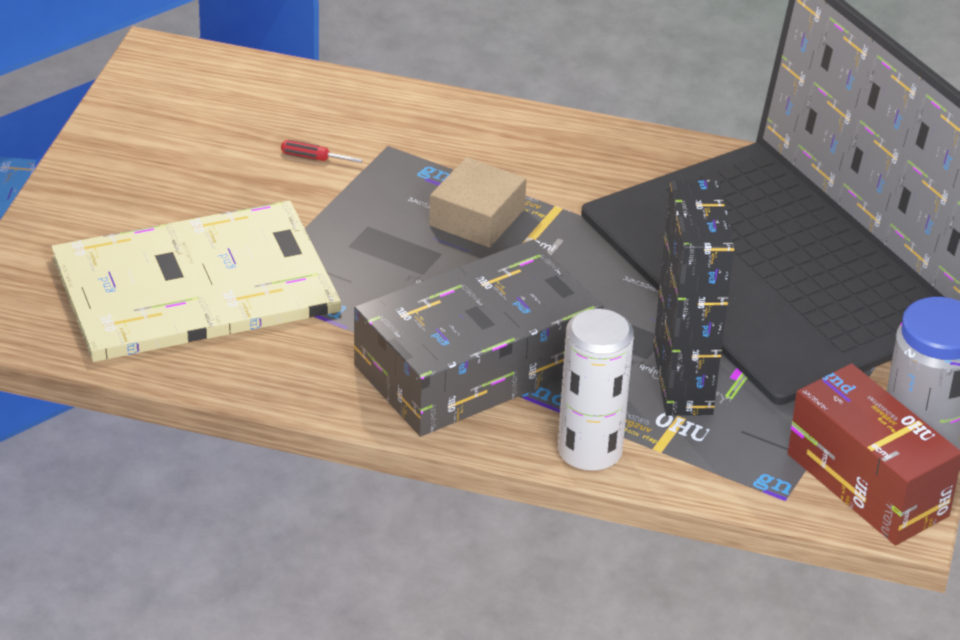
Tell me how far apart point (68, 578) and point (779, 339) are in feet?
4.118

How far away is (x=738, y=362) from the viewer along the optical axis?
87.98 inches

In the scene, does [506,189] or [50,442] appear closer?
[506,189]

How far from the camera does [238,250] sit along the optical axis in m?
2.323

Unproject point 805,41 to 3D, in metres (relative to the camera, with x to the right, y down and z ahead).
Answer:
(0.294, -0.252, 2.379)

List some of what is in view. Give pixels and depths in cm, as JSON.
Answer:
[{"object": "laptop", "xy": [823, 203], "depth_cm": 240.5}, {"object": "can", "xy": [595, 389], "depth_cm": 207.6}]

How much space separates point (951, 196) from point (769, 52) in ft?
6.268

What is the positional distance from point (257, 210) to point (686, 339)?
1.472 feet

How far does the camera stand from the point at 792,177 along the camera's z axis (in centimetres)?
243.4

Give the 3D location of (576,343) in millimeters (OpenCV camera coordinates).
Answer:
(75, 18, 2058)

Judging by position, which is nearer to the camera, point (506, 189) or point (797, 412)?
point (797, 412)

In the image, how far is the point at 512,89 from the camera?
403.8cm

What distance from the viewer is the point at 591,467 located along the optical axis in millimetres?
2130

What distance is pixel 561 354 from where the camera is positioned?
86.76 inches

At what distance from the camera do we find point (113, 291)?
2274 mm

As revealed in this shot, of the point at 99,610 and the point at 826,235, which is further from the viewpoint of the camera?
the point at 99,610

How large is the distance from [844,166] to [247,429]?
60.1cm

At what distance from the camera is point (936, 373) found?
81.90 inches
